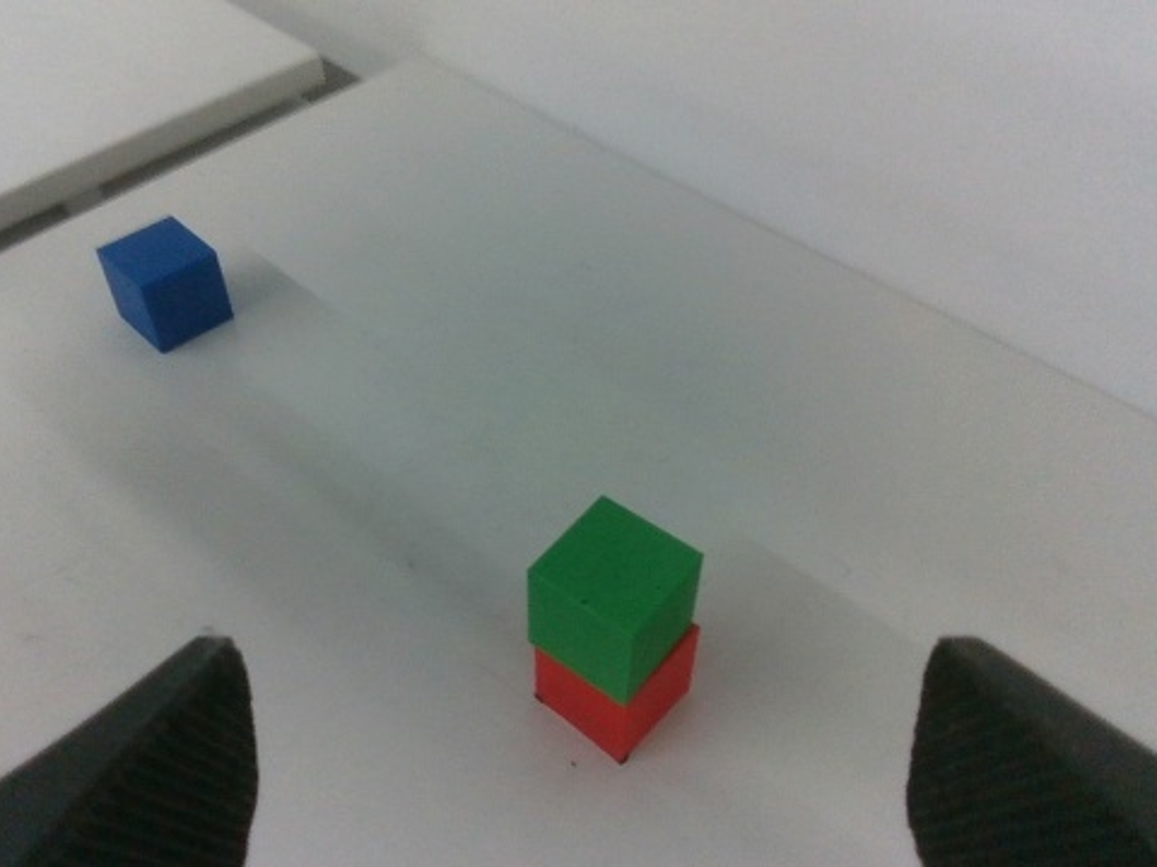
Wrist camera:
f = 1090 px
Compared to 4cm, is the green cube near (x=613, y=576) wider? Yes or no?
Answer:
Yes.
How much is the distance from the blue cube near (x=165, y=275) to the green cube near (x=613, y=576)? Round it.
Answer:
I'd say 34cm.
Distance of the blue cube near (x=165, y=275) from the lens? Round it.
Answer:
It's 62cm away.
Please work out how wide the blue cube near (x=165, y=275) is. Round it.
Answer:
I'd say 7cm.
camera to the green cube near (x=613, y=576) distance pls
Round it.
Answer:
It's about 41cm away.
